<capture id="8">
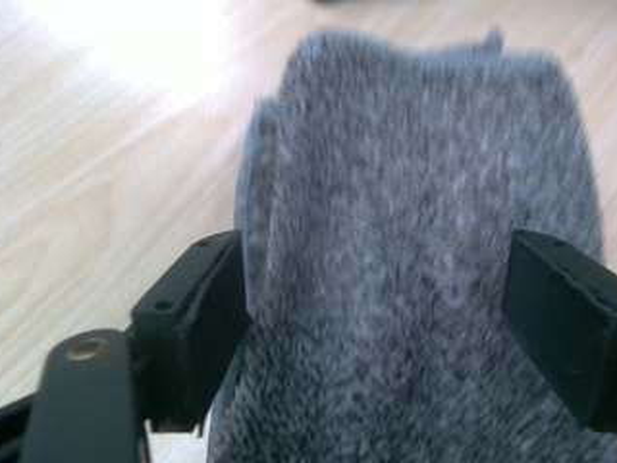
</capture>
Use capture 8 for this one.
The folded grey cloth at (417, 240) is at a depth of eleven centimetres.
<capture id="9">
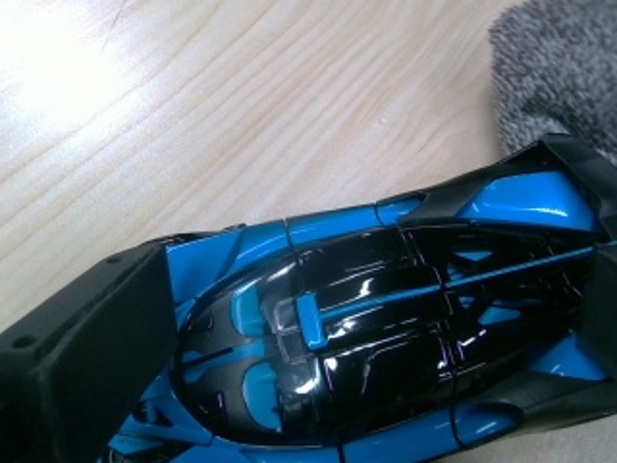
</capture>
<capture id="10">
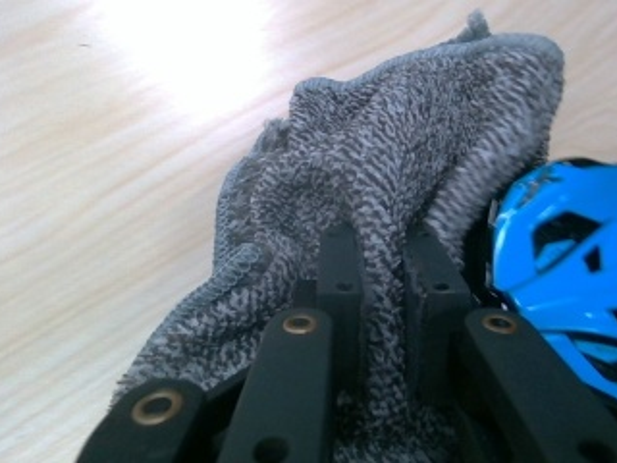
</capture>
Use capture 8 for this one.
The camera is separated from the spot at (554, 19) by eighteen centimetres.
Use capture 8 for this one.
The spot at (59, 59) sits twenty centimetres from the camera.
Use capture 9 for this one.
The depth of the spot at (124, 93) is sixteen centimetres.
